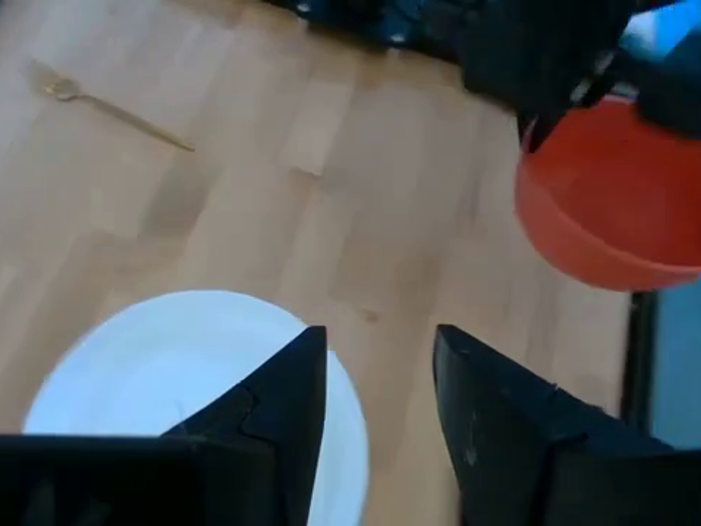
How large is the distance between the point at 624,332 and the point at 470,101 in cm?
29.0

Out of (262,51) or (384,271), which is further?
(262,51)

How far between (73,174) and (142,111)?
0.09 meters

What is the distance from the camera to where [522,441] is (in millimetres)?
64

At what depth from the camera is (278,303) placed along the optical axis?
42.5cm

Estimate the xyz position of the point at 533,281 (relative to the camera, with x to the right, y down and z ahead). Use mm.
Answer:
(179, 18, 473)

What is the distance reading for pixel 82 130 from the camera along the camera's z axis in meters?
0.45

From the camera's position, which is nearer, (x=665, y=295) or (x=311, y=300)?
(x=311, y=300)

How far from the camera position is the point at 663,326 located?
480 mm

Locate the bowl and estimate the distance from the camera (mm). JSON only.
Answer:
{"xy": [640, 190], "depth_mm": 354}

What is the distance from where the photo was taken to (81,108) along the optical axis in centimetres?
46.1

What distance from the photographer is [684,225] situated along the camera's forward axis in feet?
1.08

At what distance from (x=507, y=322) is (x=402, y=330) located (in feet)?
0.34

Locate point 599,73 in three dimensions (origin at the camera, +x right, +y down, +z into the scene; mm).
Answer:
(133, -101, 259)

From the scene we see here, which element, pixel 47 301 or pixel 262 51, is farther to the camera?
pixel 262 51

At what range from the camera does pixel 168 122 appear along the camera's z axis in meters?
0.47

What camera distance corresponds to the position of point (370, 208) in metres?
0.47

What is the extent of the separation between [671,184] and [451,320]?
20.0cm
